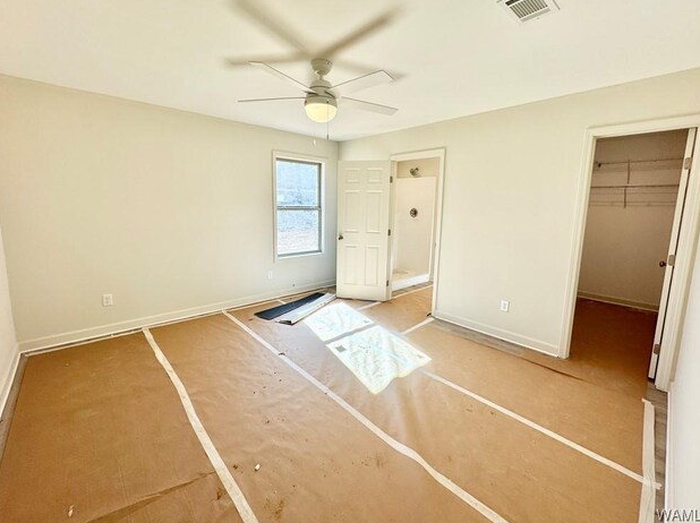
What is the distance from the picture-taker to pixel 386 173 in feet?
14.4

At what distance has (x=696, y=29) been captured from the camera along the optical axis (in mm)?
1725

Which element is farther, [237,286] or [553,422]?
[237,286]

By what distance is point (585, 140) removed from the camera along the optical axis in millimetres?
2702

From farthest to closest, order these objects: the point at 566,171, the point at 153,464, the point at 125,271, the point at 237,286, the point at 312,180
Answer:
the point at 312,180 > the point at 237,286 > the point at 125,271 > the point at 566,171 > the point at 153,464

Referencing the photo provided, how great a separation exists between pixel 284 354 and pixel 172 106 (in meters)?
2.89

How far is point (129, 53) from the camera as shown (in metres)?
2.18

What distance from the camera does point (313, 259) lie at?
5.13 metres

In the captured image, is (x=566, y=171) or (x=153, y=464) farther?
(x=566, y=171)

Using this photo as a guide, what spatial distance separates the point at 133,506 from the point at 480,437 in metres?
1.92

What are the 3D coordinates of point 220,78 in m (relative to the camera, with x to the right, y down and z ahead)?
(-1.07, -1.52, 2.58)

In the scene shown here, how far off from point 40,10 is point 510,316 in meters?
4.26

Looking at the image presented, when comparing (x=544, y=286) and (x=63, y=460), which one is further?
(x=544, y=286)

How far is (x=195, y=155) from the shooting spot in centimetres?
365

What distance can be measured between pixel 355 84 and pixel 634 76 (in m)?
2.14

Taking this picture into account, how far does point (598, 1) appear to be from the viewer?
152cm

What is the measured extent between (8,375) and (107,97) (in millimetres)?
2533

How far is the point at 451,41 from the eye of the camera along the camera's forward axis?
192 centimetres

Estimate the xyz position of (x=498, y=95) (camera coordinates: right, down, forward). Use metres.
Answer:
(1.36, -1.52, 2.82)

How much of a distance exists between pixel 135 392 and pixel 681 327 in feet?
13.7

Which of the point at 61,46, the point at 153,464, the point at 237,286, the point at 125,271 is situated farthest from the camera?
the point at 237,286

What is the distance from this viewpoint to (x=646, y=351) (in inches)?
124

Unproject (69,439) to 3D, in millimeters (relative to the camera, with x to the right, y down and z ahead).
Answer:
(-1693, 1076, 1912)
